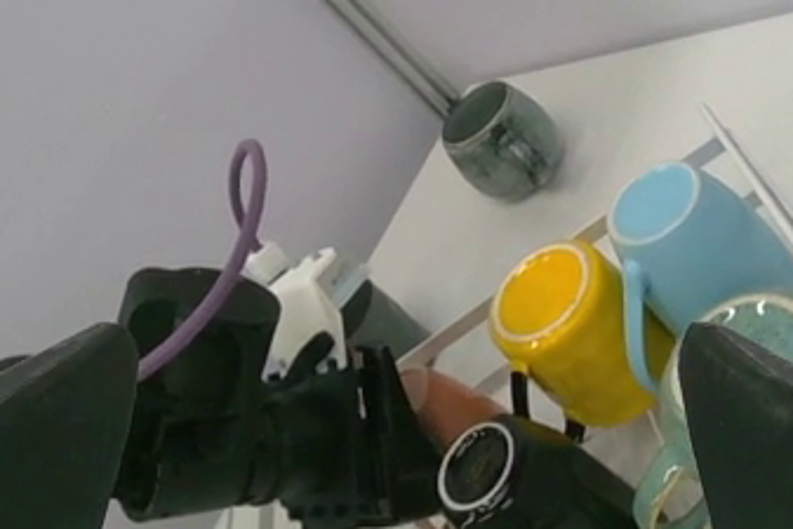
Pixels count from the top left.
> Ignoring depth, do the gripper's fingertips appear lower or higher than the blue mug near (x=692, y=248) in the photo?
The gripper's fingertips are lower in the photo.
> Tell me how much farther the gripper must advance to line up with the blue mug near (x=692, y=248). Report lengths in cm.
It's 21.1 centimetres.
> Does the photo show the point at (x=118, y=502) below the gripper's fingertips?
Yes.
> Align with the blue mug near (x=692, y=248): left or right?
Right for the blue mug near (x=692, y=248).
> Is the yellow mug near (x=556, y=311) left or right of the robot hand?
It's right for the yellow mug near (x=556, y=311).
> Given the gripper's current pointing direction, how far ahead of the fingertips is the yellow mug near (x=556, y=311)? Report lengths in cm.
Close to 21.1 centimetres.
